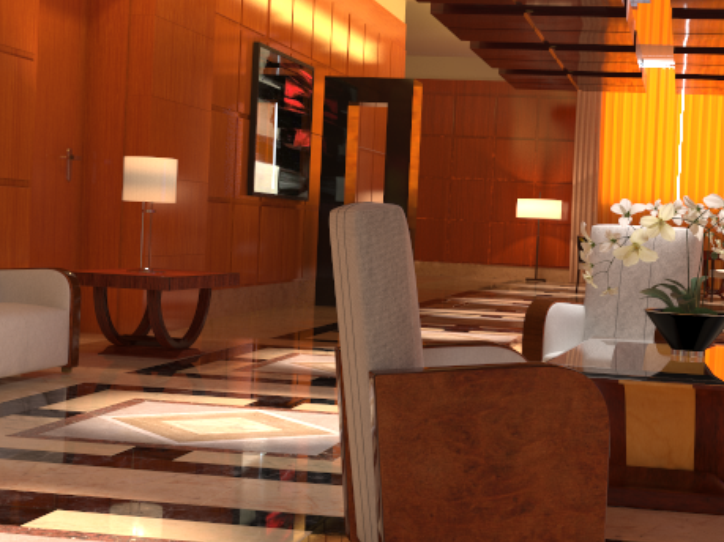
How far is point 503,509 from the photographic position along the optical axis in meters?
3.24

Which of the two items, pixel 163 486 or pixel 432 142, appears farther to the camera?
pixel 432 142

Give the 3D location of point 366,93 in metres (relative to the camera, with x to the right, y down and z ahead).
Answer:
(0.06, -1.91, 15.07)

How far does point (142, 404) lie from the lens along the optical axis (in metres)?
6.77

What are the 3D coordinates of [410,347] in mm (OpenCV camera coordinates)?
(116, 181, 3300)

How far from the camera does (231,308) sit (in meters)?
13.2

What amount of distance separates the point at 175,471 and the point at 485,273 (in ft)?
71.3

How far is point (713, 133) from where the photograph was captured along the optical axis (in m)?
25.3

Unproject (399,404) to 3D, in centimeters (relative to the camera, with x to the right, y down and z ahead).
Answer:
(9, 30, 319)

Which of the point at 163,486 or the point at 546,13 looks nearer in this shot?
the point at 163,486

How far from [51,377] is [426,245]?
19.3 m

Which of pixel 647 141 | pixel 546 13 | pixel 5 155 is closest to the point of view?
pixel 5 155

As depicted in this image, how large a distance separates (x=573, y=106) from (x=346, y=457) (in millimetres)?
22858

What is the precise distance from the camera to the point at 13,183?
347 inches

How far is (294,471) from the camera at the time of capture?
5102 millimetres

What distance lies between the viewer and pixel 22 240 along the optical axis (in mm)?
8929

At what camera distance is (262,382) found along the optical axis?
310 inches

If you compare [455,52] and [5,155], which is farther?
[455,52]

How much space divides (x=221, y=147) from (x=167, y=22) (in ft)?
6.52

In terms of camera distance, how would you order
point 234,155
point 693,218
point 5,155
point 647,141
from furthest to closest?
point 647,141, point 234,155, point 5,155, point 693,218

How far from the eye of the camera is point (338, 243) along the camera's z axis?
11.8 ft

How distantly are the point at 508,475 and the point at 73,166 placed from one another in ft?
25.4

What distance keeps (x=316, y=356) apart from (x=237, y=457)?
13.5 feet
